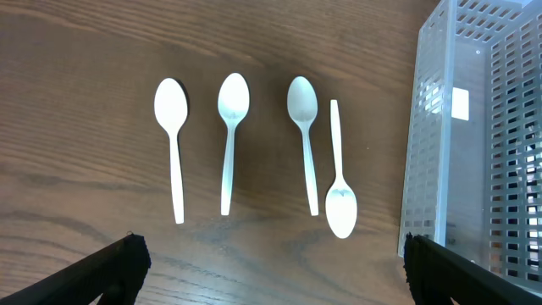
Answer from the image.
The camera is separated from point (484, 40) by 0.384 m.
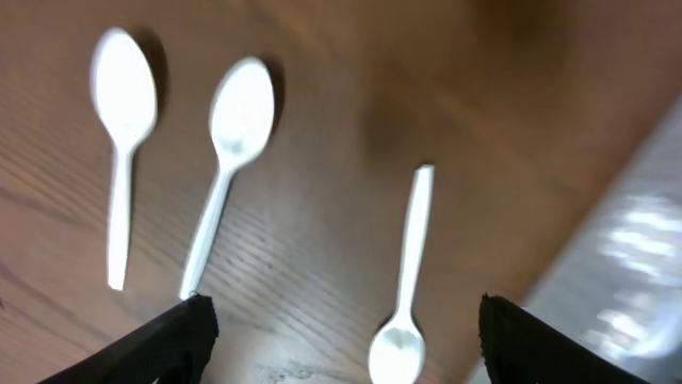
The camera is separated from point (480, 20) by 0.210 m.
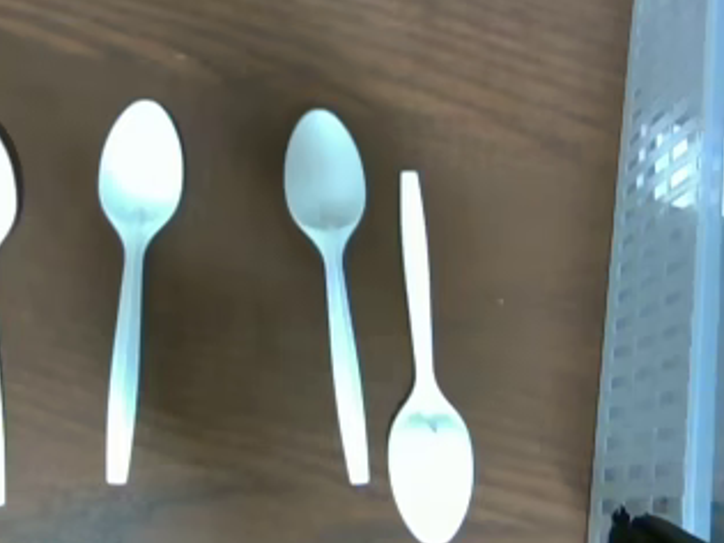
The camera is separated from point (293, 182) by 0.345 m.
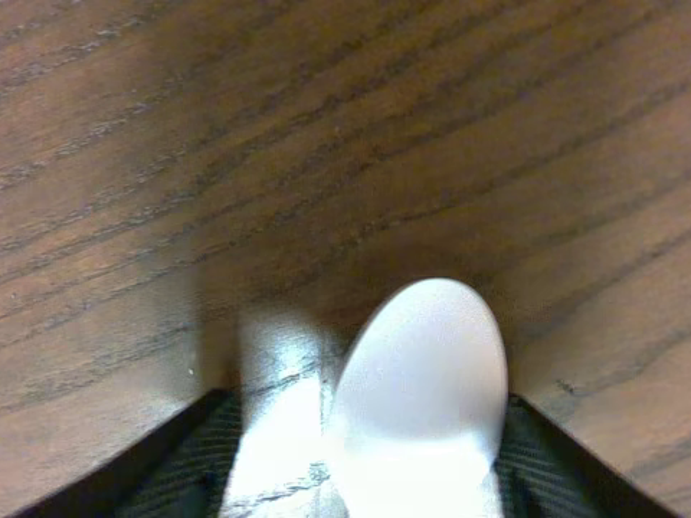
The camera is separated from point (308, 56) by 0.077 m.
